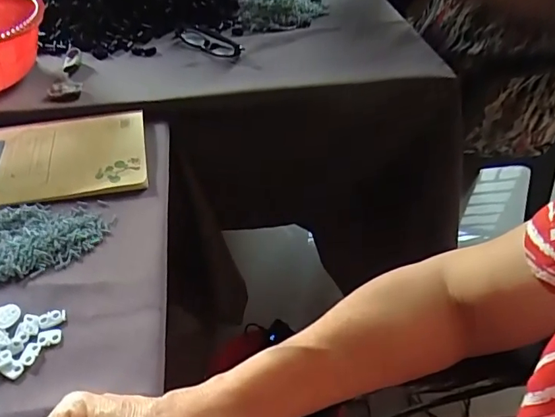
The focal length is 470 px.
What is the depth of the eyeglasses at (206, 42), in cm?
69.8
